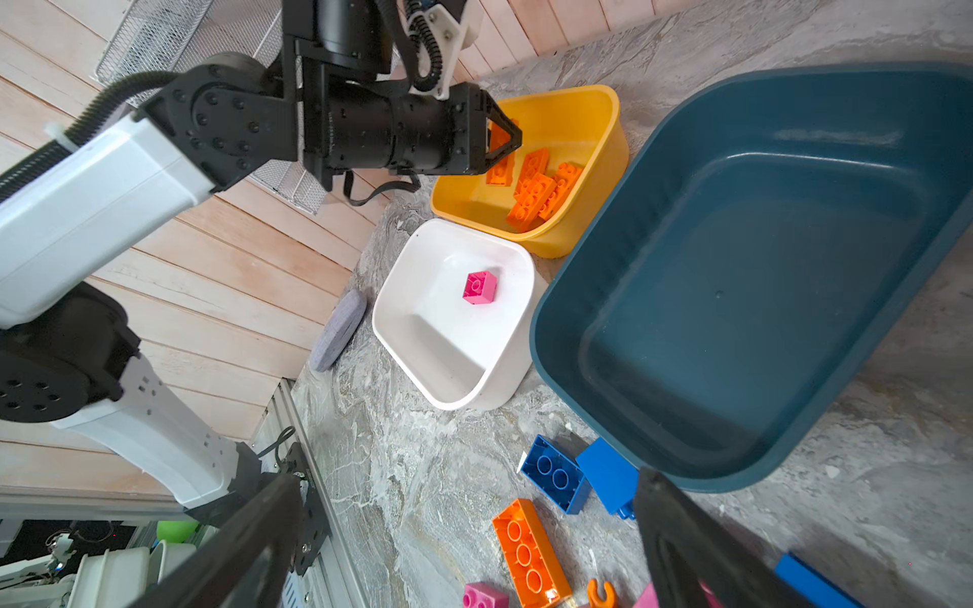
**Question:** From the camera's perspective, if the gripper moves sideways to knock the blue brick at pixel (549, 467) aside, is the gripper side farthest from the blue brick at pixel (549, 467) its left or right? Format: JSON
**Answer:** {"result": "left"}

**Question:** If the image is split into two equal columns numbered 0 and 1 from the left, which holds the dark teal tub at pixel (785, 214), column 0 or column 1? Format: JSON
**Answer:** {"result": "column 1"}

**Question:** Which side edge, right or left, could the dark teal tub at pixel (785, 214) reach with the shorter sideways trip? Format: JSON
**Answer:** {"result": "right"}

